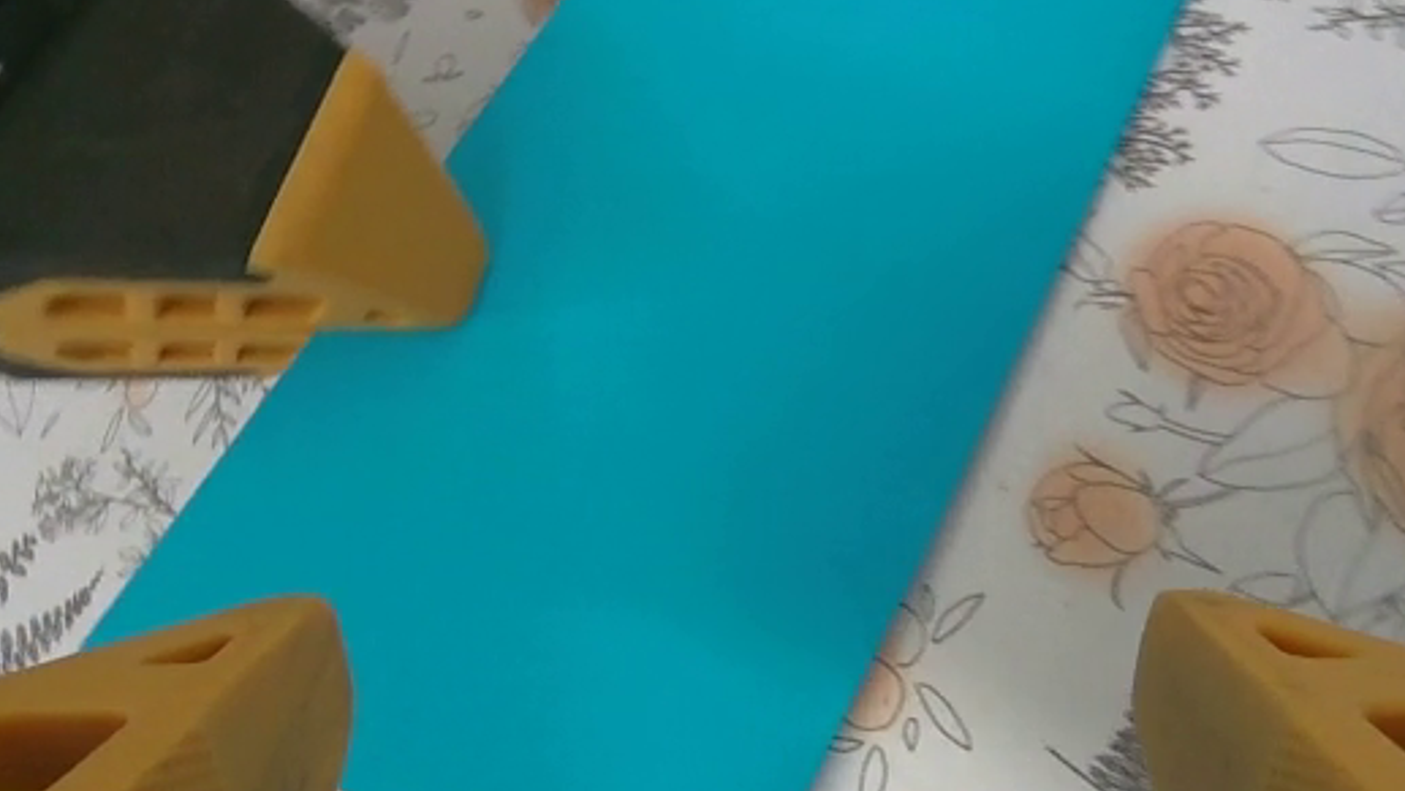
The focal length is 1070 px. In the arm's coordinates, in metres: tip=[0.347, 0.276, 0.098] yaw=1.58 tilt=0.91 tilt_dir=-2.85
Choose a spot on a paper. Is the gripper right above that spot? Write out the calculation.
Paper: at (735, 289)
Where the gripper would land: (920, 677)
Error right in the image ~ -0.025 m
Error up in the image ~ 0.063 m
Image right, in the arm's axes = (cos(yaw), sin(yaw)) = (cos(1.58), sin(1.58)) = (-0.009, 1.000)
Image up, in the arm's axes = (-sin(yaw), cos(yaw)) = (-1.000, -0.009)
Move = error right * image right + error up * image up = -0.025 * (-0.009, 1.000) + 0.063 * (-1.000, -0.009) = (-0.063, -0.026) m
Target = tip + move = (0.347, 0.276) + (-0.063, -0.026) = (0.284, 0.250) m
Distance to move = sqrt((-0.063)**2 + (-0.026)**2) = 0.068 m
Lined up (within 0.02 m)? 0.068 >= 0.02, so no
